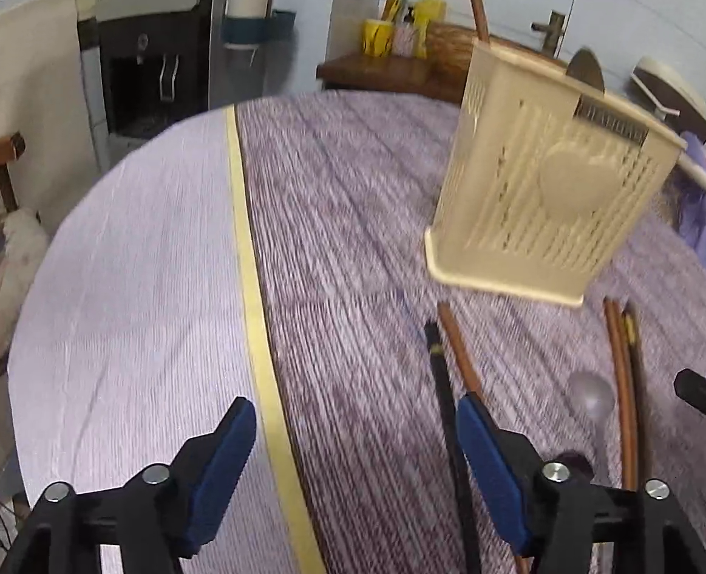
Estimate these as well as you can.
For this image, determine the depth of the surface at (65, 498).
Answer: 5.4 cm
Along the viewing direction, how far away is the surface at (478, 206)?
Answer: 20.6 cm
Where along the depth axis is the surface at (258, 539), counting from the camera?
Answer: 12.4 cm
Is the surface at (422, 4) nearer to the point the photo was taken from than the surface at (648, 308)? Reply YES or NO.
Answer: NO
